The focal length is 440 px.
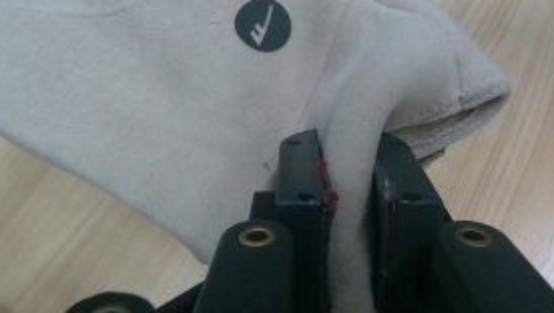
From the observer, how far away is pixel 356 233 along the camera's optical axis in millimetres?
85

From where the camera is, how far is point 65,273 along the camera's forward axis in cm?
24.8

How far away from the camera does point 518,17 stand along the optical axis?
239mm

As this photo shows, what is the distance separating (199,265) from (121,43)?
13.1cm

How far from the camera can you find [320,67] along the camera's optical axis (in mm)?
122

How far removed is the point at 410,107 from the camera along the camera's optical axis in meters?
0.101

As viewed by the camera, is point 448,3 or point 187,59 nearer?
point 187,59

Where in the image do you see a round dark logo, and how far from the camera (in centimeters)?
(261, 25), 13.3 centimeters

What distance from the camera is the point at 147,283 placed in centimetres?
23.1

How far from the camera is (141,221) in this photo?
250 millimetres

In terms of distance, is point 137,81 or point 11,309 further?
point 11,309

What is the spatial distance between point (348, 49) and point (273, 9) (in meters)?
0.030

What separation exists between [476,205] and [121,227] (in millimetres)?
190

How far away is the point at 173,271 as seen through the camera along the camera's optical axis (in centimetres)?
23.0

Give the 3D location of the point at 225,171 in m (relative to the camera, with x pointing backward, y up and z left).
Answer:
(-0.108, -0.004, 0.012)

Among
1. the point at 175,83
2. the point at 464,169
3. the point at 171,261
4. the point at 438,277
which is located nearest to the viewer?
the point at 438,277

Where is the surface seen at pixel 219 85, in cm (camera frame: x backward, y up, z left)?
(-12.4, 2.0, 1.6)

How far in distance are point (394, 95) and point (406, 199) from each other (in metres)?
0.031
